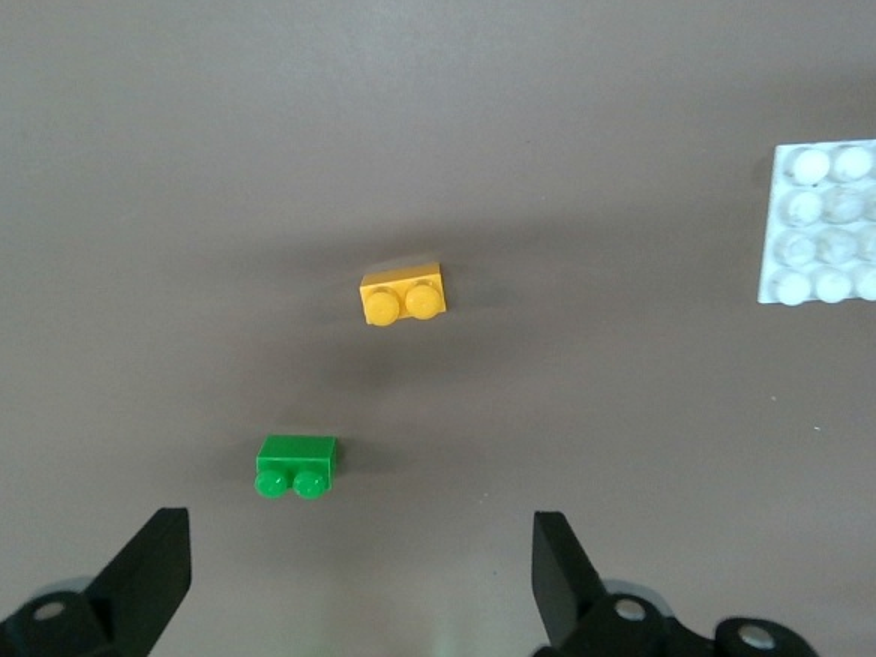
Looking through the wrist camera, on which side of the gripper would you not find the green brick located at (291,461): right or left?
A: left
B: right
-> B
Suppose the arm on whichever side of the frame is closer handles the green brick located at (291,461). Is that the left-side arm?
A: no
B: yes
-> B
